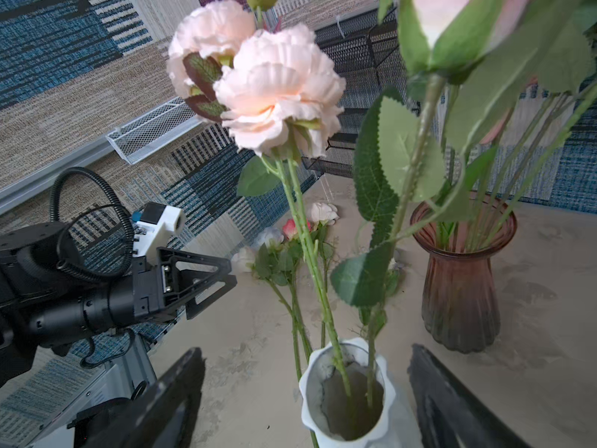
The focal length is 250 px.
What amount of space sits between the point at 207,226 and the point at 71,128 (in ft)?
1.12

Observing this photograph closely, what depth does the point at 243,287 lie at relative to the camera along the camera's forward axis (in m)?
0.65

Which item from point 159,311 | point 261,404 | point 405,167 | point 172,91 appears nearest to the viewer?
point 405,167

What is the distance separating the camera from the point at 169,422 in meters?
0.08

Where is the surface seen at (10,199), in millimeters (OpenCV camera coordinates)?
(-503, -40, 459)

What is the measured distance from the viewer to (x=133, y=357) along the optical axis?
62.5 cm

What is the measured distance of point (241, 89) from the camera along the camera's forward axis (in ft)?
0.43

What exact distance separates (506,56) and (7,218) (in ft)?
2.36

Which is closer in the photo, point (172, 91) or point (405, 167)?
point (405, 167)

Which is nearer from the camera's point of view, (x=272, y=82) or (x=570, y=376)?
(x=272, y=82)

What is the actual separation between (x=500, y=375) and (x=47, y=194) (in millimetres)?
814

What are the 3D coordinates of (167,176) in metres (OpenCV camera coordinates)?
(-0.324, -0.111, 0.636)

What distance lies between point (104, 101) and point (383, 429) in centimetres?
68.0

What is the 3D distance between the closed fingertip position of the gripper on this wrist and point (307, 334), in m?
0.42

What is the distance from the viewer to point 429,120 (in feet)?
0.33

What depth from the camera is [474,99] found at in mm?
91

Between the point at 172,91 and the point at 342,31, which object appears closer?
the point at 342,31

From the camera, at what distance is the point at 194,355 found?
0.09 metres

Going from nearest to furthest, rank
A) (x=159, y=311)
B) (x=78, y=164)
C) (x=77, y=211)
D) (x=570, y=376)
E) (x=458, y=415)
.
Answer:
(x=458, y=415) < (x=159, y=311) < (x=570, y=376) < (x=78, y=164) < (x=77, y=211)

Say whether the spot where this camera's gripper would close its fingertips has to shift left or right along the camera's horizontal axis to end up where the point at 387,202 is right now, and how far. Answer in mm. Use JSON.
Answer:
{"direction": "right", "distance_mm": 43}

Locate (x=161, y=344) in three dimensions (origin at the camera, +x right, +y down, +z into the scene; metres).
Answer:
(-0.328, 0.270, 0.621)

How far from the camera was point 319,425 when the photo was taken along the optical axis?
17.7cm

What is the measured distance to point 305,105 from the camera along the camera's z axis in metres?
0.13

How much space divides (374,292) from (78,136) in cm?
64.3

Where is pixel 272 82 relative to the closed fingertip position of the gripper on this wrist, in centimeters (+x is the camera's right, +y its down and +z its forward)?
(-1.5, -11.6, 3.2)

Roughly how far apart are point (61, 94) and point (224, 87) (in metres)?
0.55

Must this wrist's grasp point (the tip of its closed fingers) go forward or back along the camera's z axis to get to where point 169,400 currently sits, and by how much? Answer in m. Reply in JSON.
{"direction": "back", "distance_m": 0.021}
